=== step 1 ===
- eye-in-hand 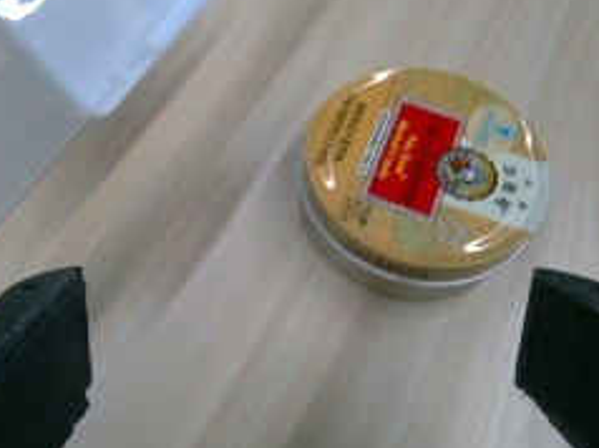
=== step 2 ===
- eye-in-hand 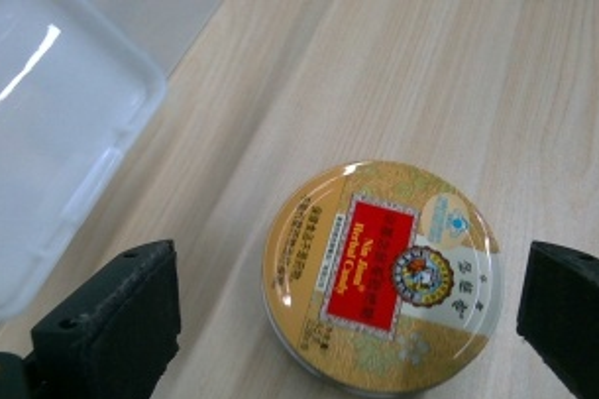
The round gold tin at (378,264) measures 7 centimeters across.
